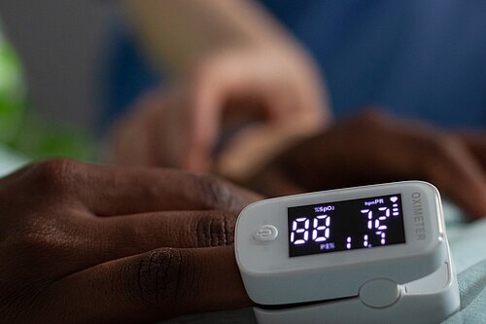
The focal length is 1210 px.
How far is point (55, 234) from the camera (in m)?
0.354
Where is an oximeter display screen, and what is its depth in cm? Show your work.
Position in the image: (346, 225)
Opposite edges: (289, 233), (402, 217)
Apparent size = sqrt((402 - 289)^2 + (233 - 217)^2) = 114 px
Real size: about 3.1 cm
Depth = focal length * real size / apparent size = 1210 * 3.1 / 114 = 32.9 cm
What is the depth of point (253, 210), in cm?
34.2
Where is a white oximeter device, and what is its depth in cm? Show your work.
Position in the image: (348, 257)
Opposite edges: (237, 257), (449, 257)
Apparent size = 449 - 237 = 212 px
Real size: about 5.6 cm
Depth = focal length * real size / apparent size = 1210 * 5.6 / 212 = 32.0 cm
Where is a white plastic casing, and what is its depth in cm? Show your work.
Position in the image: (338, 265)
Opposite edges: (239, 265), (443, 230)
Apparent size = sqrt((443 - 239)^2 + (265 - 230)^2) = 207 px
Real size: about 5.5 cm
Depth = focal length * real size / apparent size = 1210 * 5.5 / 207 = 32.1 cm
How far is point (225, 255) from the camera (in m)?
0.328
